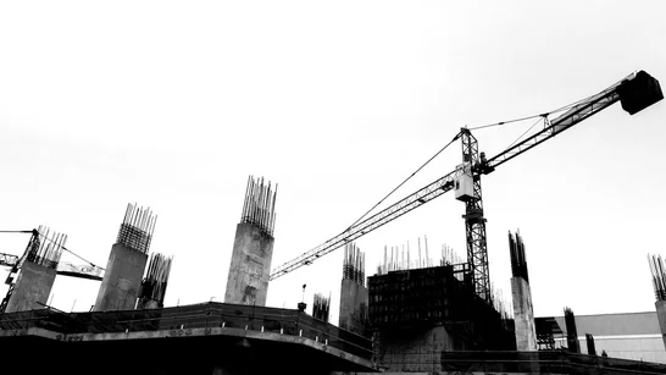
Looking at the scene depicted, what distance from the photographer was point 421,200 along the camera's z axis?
1914 inches

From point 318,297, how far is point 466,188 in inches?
667

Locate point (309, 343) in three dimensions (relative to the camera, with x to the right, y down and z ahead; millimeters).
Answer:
(-765, 5024, 15325)

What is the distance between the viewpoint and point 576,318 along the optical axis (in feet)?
142

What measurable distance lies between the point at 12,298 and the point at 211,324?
1953cm

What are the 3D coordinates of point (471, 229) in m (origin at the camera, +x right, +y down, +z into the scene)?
(12.50, 3.77, 43.40)

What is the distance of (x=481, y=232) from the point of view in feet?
140

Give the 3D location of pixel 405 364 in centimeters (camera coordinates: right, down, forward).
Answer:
(382, 932, 2515)

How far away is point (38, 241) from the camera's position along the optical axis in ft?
125

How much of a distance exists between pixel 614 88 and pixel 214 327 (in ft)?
119

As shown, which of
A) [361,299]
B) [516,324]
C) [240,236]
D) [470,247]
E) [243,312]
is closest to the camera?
[243,312]

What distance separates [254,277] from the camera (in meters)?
19.7

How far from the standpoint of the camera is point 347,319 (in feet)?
93.4

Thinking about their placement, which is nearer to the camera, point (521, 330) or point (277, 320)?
point (277, 320)

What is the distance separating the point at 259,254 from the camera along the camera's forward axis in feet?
66.5

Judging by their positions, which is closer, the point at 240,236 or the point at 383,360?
the point at 240,236

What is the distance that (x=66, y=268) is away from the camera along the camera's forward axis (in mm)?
63476

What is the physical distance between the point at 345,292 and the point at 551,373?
1415cm

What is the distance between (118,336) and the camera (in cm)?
1651

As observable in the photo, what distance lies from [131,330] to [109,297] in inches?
267

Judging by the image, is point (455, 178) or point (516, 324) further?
point (455, 178)

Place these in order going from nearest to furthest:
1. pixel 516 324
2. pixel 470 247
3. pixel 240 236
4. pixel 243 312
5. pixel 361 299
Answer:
pixel 243 312 < pixel 240 236 < pixel 516 324 < pixel 361 299 < pixel 470 247

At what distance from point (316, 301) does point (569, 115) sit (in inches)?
1027
